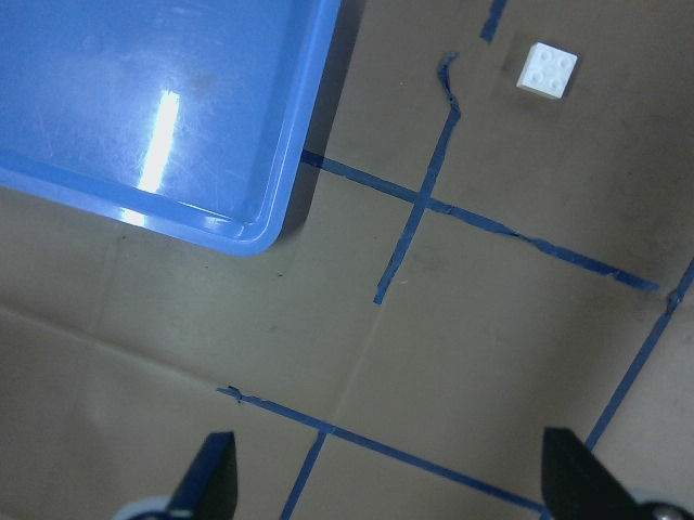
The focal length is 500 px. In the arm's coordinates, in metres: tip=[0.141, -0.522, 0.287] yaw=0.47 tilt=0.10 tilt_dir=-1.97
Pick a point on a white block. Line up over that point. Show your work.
White block: pixel (548, 69)
Spot straight below the gripper: (389, 273)
Error right in the picture ≈ 0.126 m
Error up in the picture ≈ 0.167 m
Picture right, in the arm's axes = (cos(yaw), sin(yaw)) = (cos(0.47), sin(0.47)) = (0.892, 0.453)
Picture up, in the arm's axes = (-sin(yaw), cos(yaw)) = (-0.453, 0.892)
Move = error right * picture right + error up * picture up = 0.126 * (0.892, 0.453) + 0.167 * (-0.453, 0.892) = (0.037, 0.206) m
Goal = tip + move = (0.141, -0.522) + (0.037, 0.206) = (0.178, -0.316) m
Distance to move = sqrt(0.037^2 + 0.206^2) = 0.209 m
Already lined up (within 0.02 m)? 0.209 >= 0.02, so no
